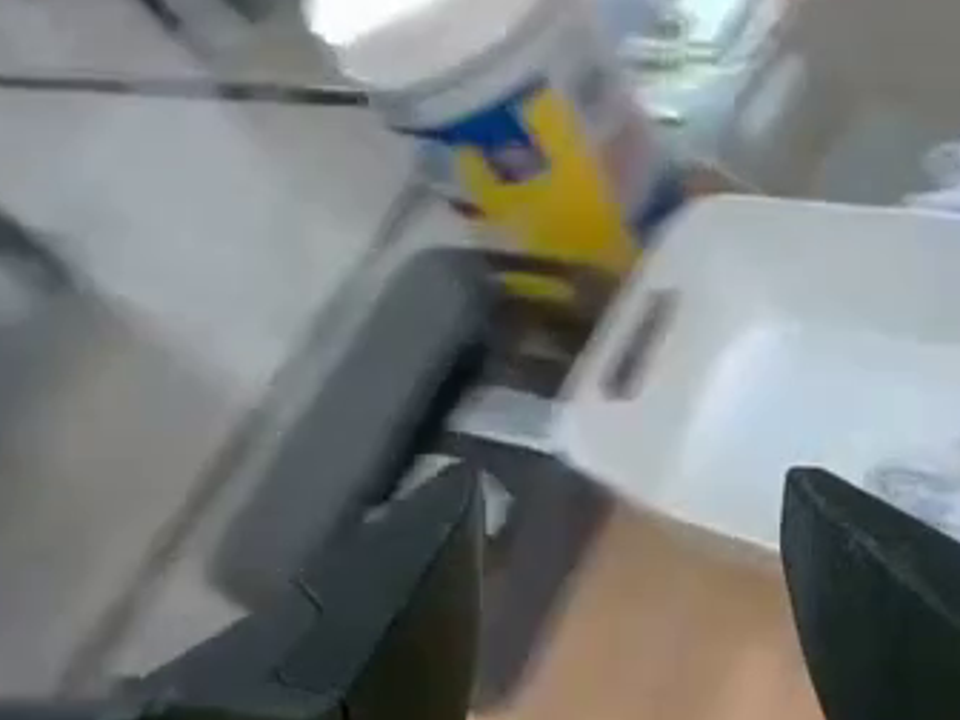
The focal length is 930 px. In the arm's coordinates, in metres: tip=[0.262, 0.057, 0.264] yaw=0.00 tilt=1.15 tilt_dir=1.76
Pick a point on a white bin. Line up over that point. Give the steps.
White bin: at (815, 327)
Going straight down, the gripper lands: below the image
Offset right in the image ≈ 0.019 m
Offset up in the image ≈ 0.243 m
Image right, in the arm's axes = (cos(yaw), sin(yaw)) = (cos(0.00), sin(0.00)) = (1.000, 0.000)
Image up, in the arm's axes = (-sin(yaw), cos(yaw)) = (0.000, 1.000)
Move = offset right × image right + offset up × image up = 0.019 × (1.000, 0.000) + 0.243 × (0.000, 1.000) = (0.019, 0.243) m
Goal = tip + move = (0.262, 0.057) + (0.019, 0.243) = (0.281, 0.300) m
Length of the move = √(0.019² + 0.243²) = 0.244 m
Lined up already (within 0.02 m)? 0.244 ≥ 0.02, so no
